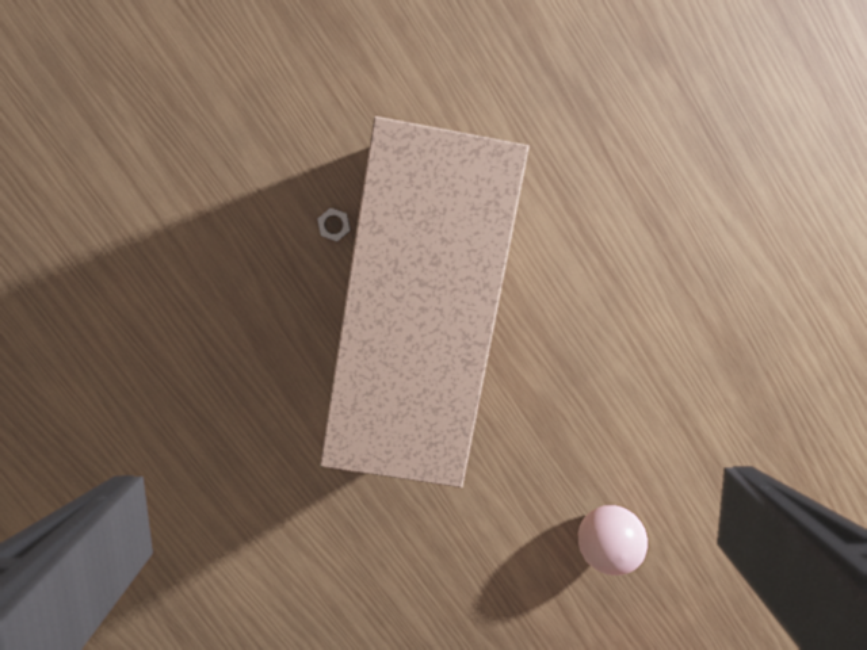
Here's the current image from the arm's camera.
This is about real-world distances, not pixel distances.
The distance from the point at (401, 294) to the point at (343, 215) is 9.6 centimetres.
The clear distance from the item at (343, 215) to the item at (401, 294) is 1.0 centimetres.
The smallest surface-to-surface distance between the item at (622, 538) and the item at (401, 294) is 9.8 centimetres.
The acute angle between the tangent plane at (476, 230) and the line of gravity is 90 degrees.
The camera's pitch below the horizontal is 80 degrees.
